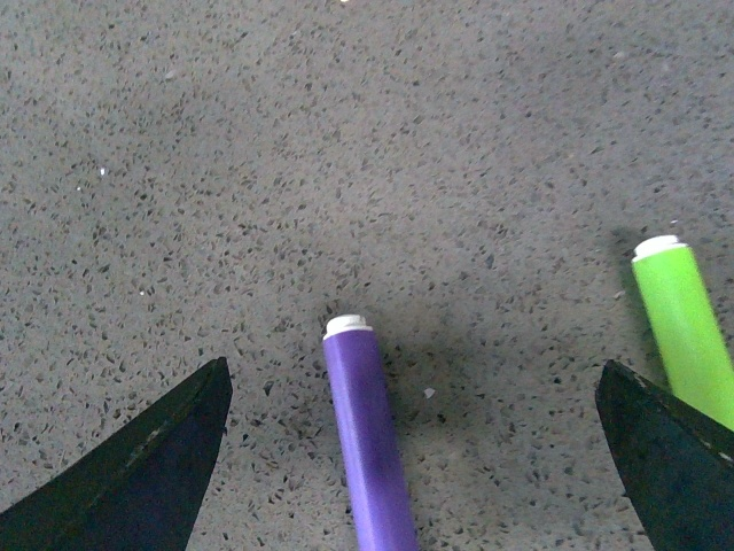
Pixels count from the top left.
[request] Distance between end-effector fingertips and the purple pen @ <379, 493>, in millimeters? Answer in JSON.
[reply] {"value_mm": 38}
